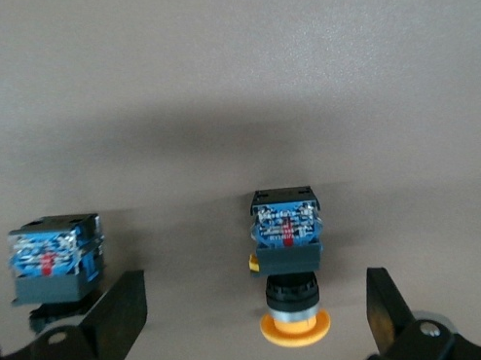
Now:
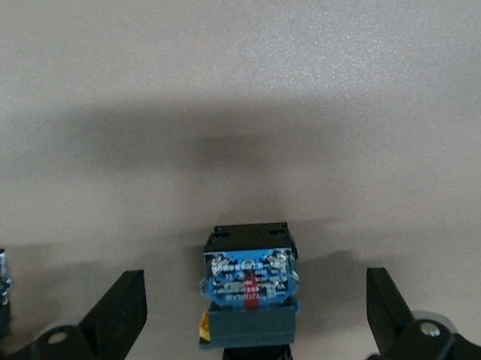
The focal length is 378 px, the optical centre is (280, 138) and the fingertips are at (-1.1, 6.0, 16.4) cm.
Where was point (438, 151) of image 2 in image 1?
[424, 127]
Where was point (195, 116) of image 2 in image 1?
[238, 108]
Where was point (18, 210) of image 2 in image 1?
[107, 183]
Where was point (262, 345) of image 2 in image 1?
[296, 272]
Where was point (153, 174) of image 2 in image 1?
[208, 152]
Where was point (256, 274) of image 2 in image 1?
[291, 220]
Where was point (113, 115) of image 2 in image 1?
[176, 109]
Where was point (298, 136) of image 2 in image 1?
[316, 120]
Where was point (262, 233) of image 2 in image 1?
[293, 192]
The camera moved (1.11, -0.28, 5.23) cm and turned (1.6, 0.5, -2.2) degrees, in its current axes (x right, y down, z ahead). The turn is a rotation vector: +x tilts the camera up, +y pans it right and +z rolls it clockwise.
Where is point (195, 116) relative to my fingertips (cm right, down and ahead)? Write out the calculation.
In image 1: (238, 108)
Lens distortion: small
With the camera's turn undone = (238, 108) rotated by (-1.6, -0.5, 2.2) degrees = (236, 117)
Disparity in x = 236 - 195 = 41 px
Pixels from centre = 236 - 280 = -44 px
Depth = (focal length × move right - pixels from centre × move ahead) / disparity = (378 × 1.11 - (-44) × 5.23) / 41 = (419.58 - (-230.12)) / 41 = 649.7 / 41 = 15.8 cm
Right of the camera = (x - centre x) × depth / focal length = (195 - 280) × 15.8 / 378 = -3.6 cm
Down from the camera = (y - centre y) × depth / focal length = (116 - 138) × 15.8 / 378 = -0.9 cm
Offset = (right, down, depth) - fingertips = (-3.6, -0.9, 15.8) - (-1.1, 6.0, 16.4) = (-2.5, -6.9, -0.6) cm
Would closing now pinch that exact spot? no
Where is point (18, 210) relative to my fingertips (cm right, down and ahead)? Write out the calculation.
In image 1: (107, 183)
Lens distortion: small
With the camera's turn undone = (107, 183) rotated by (-1.6, -0.5, 2.2) degrees = (101, 187)
Disparity in x = 101 - 18 = 83 px
Pixels from centre = 101 - 280 = -179 px
Depth = (focal length × move right - pixels from centre × move ahead) / disparity = (378 × 1.11 - (-179) × 5.23) / 83 = (419.58 - (-936.17)) / 83 = 1355.75 / 83 = 16.3 cm
Right of the camera ≈ -11.4 cm
Down from the camera ≈ 3.2 cm
Offset = (right, down, depth) - fingertips = (-11.4, 3.2, 16.3) - (-1.1, 6.0, 16.4) = (-10.3, -2.8, -0.1) cm
Would closing now pinch that exact spot? no
